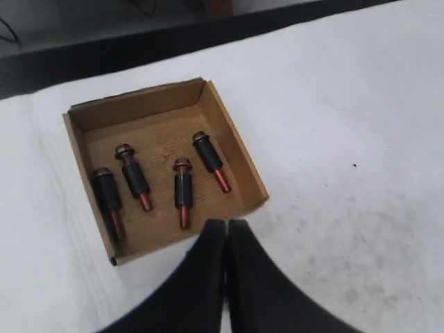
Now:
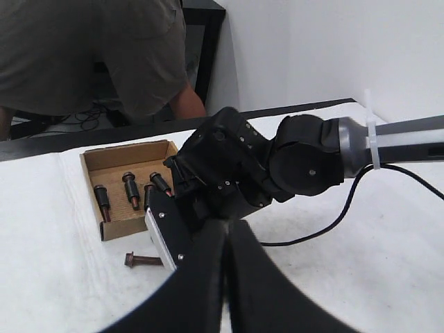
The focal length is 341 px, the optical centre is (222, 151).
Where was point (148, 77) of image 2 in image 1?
out of view
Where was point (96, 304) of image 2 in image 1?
out of view
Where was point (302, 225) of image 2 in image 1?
[379, 212]
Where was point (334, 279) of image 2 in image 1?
[422, 296]
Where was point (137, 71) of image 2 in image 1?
out of view
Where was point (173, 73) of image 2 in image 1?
out of view
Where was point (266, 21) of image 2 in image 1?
out of view
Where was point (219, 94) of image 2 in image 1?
out of view
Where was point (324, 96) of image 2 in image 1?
out of view
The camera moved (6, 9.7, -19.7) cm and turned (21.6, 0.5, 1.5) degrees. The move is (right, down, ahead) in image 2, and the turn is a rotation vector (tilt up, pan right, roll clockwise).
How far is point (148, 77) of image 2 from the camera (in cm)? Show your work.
Same point in image 1: out of view, so can't triangulate
Depth by eye ≈ 103.4 cm
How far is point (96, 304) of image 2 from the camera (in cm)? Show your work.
Same point in image 1: out of view, so can't triangulate
Depth by eye ≈ 40.3 cm
